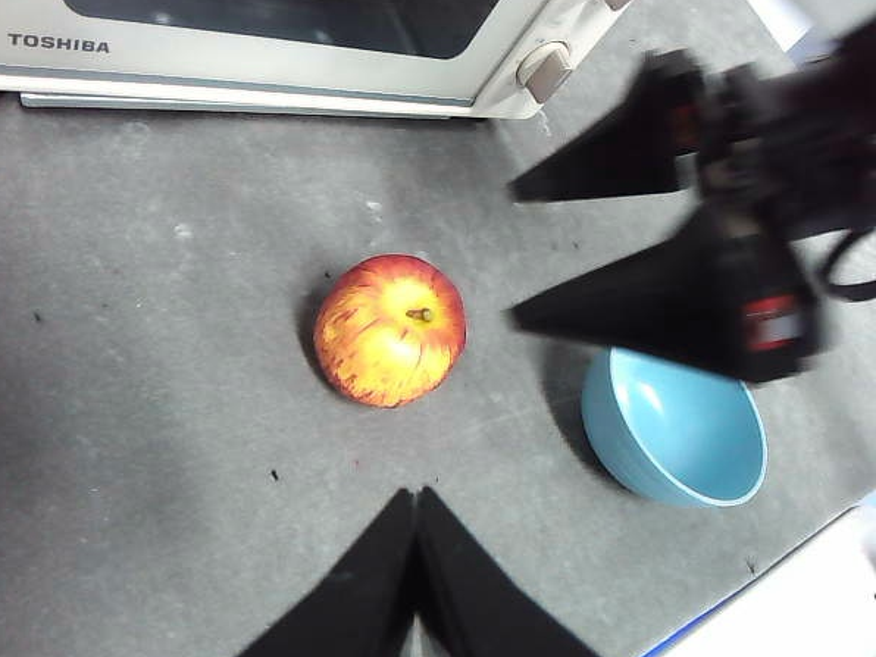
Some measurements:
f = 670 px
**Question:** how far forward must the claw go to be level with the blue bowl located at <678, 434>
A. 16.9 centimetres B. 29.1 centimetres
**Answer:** B.

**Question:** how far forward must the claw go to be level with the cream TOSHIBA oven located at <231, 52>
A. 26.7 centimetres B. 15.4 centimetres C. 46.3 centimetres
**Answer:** A.

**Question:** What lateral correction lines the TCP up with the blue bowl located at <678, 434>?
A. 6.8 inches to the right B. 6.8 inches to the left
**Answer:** A.

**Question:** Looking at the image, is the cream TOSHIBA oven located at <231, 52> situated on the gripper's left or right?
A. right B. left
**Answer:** B.

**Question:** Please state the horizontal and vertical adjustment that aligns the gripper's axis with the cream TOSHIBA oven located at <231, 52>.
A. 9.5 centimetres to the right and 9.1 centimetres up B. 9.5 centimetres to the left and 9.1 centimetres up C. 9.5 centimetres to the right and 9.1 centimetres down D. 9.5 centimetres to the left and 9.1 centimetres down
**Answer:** B.

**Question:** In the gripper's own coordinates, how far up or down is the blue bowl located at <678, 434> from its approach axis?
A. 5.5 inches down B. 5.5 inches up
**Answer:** A.

